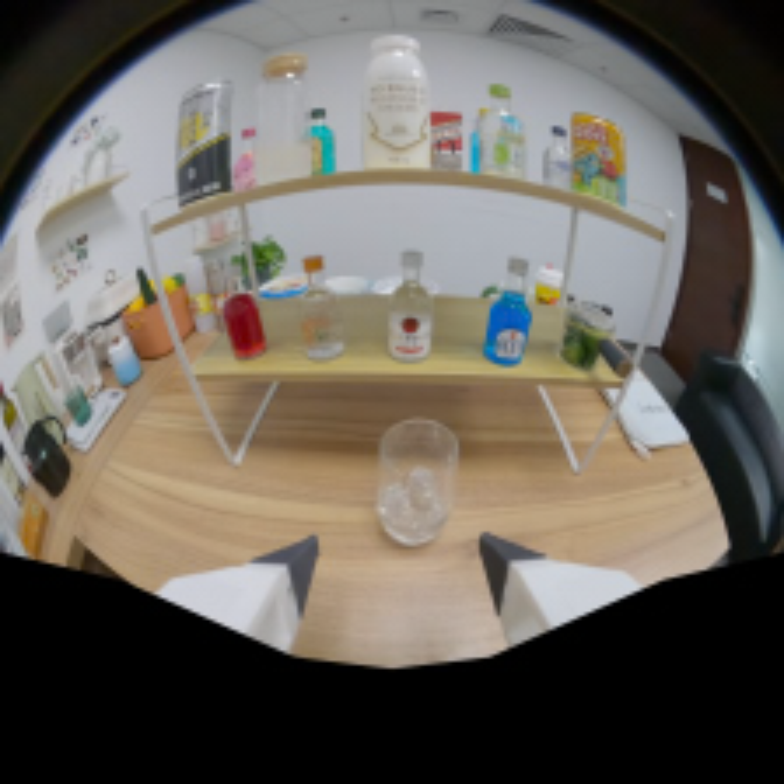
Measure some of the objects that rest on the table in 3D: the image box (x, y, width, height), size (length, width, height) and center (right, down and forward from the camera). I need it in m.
clear glass cup: [378, 420, 80, 126]; [0.069, 0.062, 0.135]; [0.022, 0.098, 0.270] m

